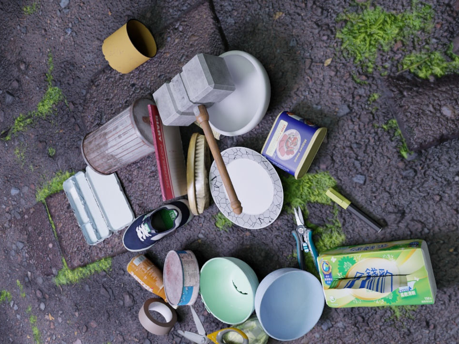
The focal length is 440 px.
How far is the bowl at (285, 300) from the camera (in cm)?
91.5
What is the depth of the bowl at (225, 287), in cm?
98.7
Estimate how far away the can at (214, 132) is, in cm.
100.2
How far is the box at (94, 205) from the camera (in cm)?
121.8
